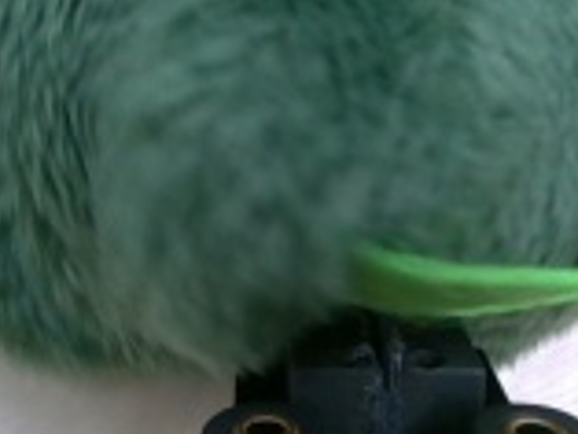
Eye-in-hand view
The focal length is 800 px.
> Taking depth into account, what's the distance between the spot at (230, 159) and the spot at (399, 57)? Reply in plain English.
The distance is about 2.0 cm.
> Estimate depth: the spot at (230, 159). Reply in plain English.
7.3 cm from the camera.
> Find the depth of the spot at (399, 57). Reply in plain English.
Close to 7.9 cm.
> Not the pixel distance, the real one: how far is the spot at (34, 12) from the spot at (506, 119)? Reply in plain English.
It's about 4.6 cm.
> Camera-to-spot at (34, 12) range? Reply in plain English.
It's roughly 7.6 cm from the lens.
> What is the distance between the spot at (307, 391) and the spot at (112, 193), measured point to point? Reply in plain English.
Looks like 2.7 cm.
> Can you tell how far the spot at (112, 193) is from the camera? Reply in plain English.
The depth is 7.6 cm.
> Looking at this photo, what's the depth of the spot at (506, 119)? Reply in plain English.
About 7.7 cm.
